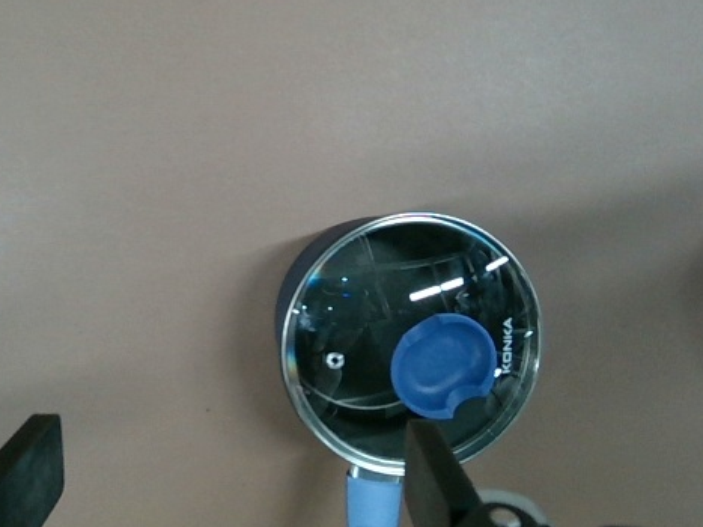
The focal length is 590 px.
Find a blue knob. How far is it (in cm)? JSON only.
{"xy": [444, 360], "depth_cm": 33.4}
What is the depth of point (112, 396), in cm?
44.6
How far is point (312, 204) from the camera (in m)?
0.452
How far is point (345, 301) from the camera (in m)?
0.382
